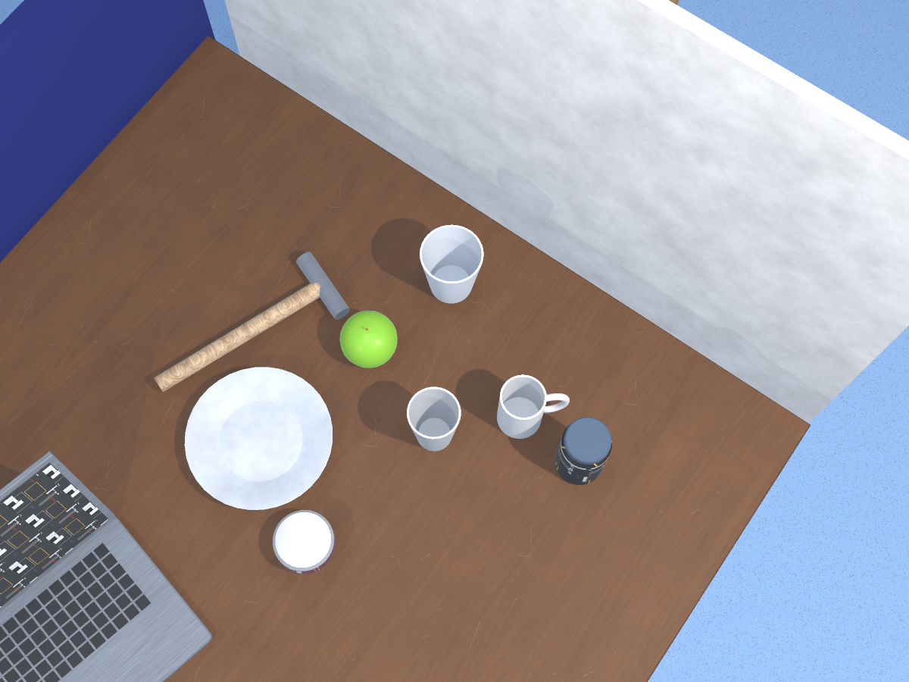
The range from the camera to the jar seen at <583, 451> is one hundred sixty-four centimetres.
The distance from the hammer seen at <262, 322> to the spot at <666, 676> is one hundred ten centimetres.
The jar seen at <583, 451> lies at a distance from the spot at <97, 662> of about seventy-two centimetres.
